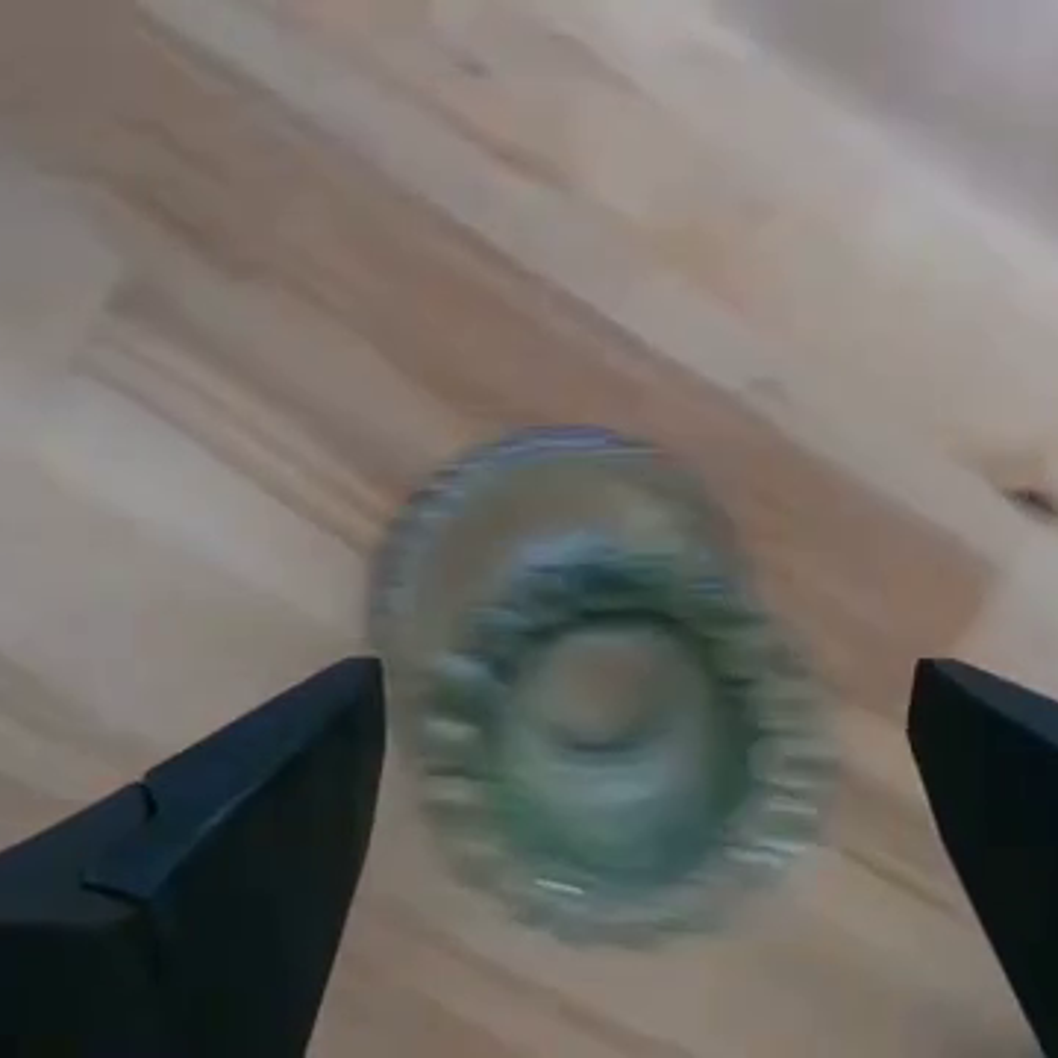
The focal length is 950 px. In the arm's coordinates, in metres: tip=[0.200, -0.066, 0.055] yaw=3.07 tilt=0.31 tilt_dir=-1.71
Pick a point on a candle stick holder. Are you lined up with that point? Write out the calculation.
Candle stick holder: at (603, 683)
Spot straight below the gripper: (621, 610)
Error right in the picture: about -0.003 m
Error up in the picture: about -0.014 m
Picture right, in the arm's axes = (cos(yaw), sin(yaw)) = (cos(3.07), sin(3.07)) = (-0.997, 0.072)
Picture up, in the arm's axes = (-sin(yaw), cos(yaw)) = (-0.072, -0.997)
Move = error right * picture right + error up * picture up = -0.003 * (-0.997, 0.072) + (-0.014) * (-0.072, -0.997) = (0.004, 0.014) m
New position = tip + move = (0.200, -0.066) + (0.004, 0.014) = (0.204, -0.052) m
Length of the move = sqrt(0.004^2 + 0.014^2) = 0.015 m
Lined up (within 0.02 m)? 0.015 < 0.02, so yes
